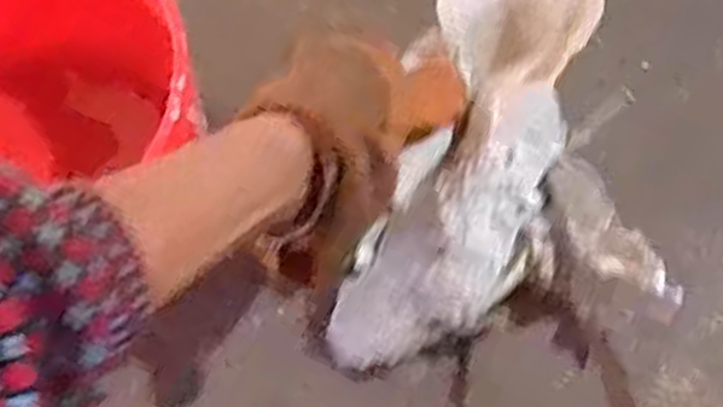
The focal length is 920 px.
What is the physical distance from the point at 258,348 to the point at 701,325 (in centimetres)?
22.8

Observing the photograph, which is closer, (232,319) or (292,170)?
(292,170)

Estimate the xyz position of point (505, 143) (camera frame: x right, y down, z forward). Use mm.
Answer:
(67, -28, 425)

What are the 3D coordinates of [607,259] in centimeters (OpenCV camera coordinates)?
(11.9, 2.7, 43.5)

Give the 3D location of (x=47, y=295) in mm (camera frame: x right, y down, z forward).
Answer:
(-89, 26, 275)

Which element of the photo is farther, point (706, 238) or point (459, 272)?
point (706, 238)

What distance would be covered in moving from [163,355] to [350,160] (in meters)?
0.168

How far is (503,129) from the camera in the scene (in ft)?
1.413

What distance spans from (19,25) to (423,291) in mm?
260

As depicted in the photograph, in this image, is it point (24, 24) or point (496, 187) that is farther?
point (24, 24)

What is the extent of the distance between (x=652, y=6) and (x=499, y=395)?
23.5 cm

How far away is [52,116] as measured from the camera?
1.855 feet

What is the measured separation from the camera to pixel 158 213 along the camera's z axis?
332 millimetres

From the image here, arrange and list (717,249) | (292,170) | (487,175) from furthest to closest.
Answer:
(717,249) > (487,175) > (292,170)

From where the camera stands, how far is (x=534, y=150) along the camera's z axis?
42.6 cm

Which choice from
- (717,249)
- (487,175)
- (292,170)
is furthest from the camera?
(717,249)

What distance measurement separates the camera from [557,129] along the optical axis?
1.403 feet

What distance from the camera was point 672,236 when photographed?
47.1cm

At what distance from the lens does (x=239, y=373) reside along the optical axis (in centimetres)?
47.3

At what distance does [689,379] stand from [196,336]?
0.824 ft

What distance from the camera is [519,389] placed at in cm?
45.0

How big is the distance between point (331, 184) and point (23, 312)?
13.6cm

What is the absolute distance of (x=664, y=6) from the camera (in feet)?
1.662
